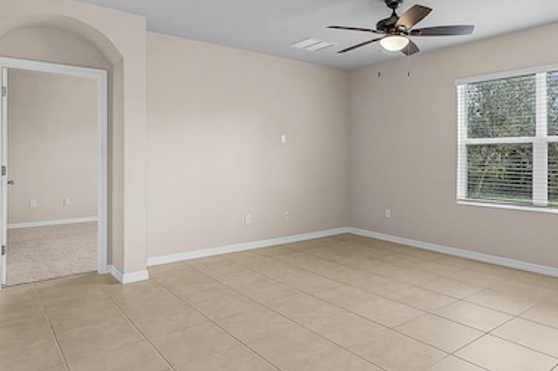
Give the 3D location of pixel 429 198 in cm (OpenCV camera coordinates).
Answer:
(204, 16, 550)

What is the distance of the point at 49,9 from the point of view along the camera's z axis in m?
3.77

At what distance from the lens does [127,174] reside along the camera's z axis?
4.32 meters

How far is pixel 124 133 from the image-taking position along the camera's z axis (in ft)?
14.0

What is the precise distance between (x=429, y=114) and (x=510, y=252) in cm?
199

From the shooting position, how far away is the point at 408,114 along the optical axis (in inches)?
224

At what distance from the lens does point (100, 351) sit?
2.88 metres

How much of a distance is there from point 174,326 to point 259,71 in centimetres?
368

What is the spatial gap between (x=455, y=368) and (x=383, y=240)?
12.2 feet

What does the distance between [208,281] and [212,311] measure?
0.82 m

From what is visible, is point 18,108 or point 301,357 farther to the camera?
point 18,108

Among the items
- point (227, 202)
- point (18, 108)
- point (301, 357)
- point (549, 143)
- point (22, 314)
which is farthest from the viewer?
point (18, 108)

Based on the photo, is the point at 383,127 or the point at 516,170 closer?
the point at 516,170

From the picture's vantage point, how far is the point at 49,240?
6517 millimetres

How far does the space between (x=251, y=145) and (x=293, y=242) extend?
5.16ft

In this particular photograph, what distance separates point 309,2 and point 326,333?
9.31 ft

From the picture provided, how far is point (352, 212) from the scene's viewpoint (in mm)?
6839

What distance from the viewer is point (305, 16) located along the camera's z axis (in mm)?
4154

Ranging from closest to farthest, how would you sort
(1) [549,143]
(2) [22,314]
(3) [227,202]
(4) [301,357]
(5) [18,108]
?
(4) [301,357], (2) [22,314], (1) [549,143], (3) [227,202], (5) [18,108]

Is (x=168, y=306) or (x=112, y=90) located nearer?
(x=168, y=306)

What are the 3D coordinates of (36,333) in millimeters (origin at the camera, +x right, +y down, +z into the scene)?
(-1729, 1053, 3189)

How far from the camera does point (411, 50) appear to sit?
12.6 feet

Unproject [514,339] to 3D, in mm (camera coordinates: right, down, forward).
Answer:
(1647, 1067, 2851)
